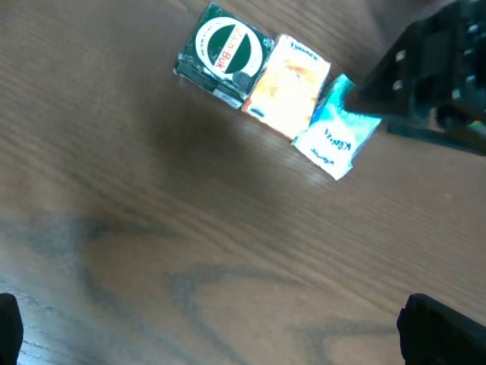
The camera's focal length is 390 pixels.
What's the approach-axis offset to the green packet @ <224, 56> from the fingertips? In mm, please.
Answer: 246 millimeters or so.
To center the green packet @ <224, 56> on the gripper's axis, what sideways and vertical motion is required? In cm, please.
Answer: It's 1.4 centimeters right and 2.4 centimeters up in the gripper's frame.
